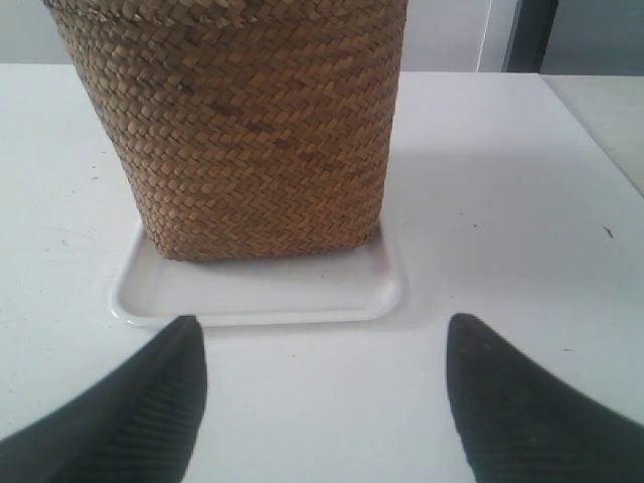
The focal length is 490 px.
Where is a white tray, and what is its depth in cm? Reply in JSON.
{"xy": [263, 292], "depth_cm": 35.0}
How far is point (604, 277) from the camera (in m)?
0.366
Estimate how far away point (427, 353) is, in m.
0.311
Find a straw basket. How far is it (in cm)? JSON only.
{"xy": [243, 132], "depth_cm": 27.9}
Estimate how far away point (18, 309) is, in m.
0.337
